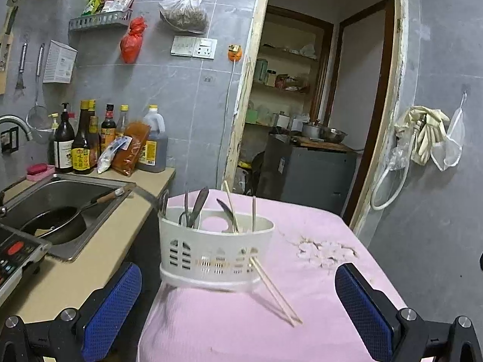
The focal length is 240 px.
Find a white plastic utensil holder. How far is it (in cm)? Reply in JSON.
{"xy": [200, 258], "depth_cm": 36.1}
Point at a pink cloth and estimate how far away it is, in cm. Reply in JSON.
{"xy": [219, 358], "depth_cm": 25.1}
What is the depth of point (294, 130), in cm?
191.9
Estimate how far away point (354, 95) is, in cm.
149.8
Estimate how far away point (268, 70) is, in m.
2.02
